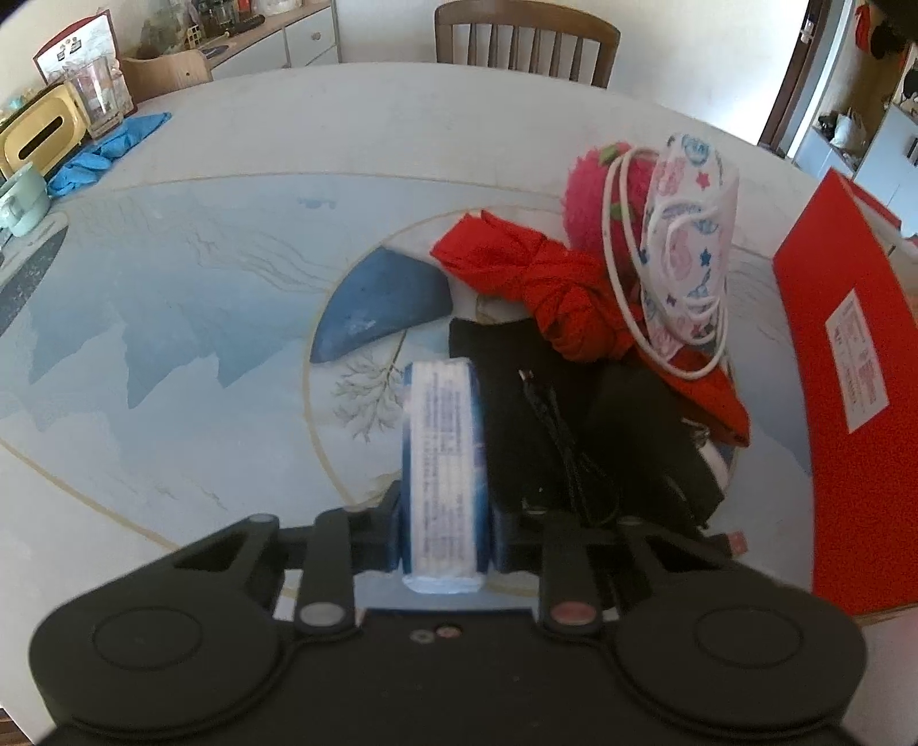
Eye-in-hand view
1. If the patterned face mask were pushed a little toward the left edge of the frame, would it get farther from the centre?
No.
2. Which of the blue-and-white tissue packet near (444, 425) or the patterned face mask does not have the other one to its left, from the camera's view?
The blue-and-white tissue packet.
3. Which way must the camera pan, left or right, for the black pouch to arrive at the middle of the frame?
Right.
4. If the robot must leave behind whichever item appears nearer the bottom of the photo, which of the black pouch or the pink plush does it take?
The pink plush.
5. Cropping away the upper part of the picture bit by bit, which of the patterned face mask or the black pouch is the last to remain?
The black pouch.
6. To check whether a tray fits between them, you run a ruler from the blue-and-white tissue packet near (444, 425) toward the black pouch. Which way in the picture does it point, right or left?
Right.
